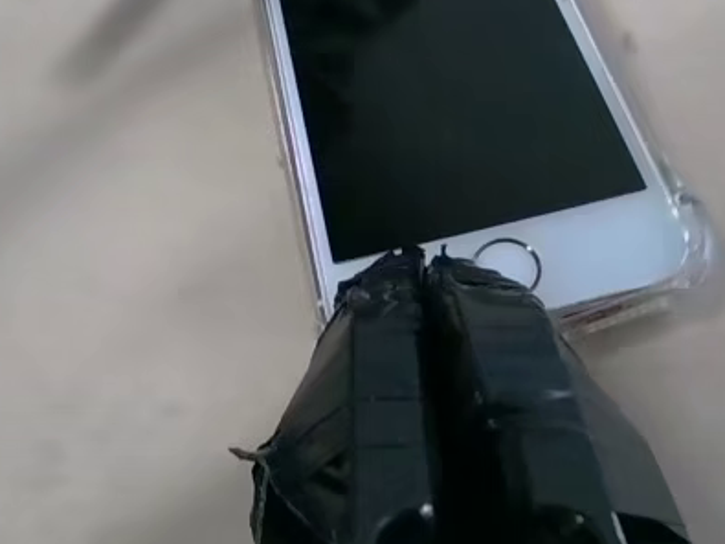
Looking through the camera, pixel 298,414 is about 6.8 centimeters away.
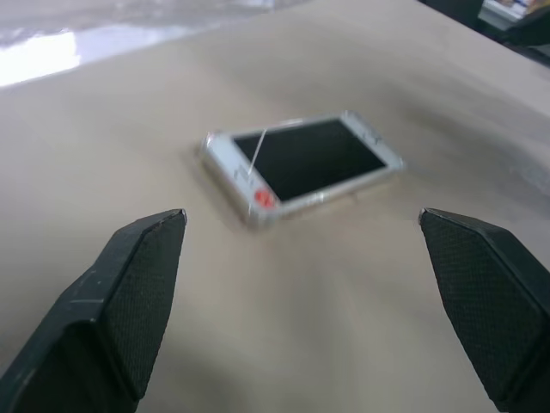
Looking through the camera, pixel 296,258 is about 14.3 centimeters away.
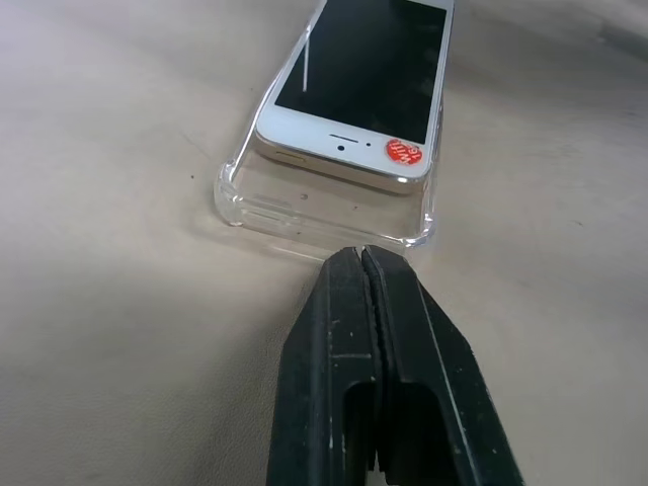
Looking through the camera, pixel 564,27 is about 20.8 centimeters away.
